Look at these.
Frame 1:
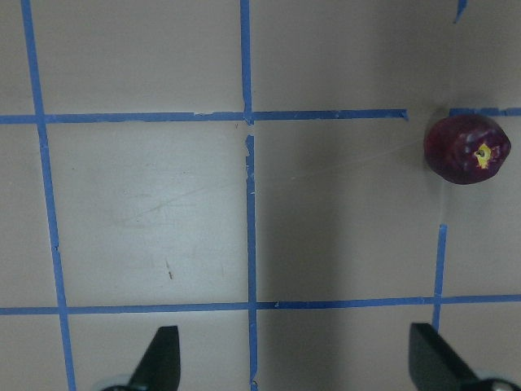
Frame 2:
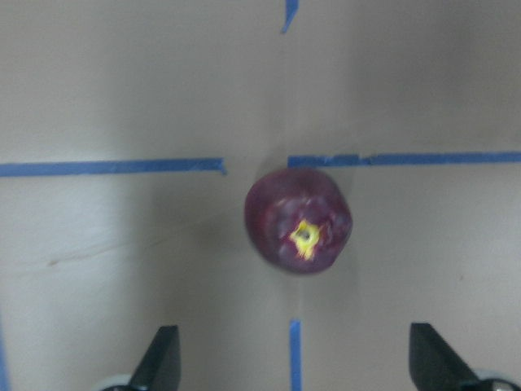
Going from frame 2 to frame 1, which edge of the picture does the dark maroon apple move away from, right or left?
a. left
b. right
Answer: a. left
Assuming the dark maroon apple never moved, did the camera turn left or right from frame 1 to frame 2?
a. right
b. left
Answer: a. right
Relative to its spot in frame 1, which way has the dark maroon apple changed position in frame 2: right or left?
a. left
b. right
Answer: a. left
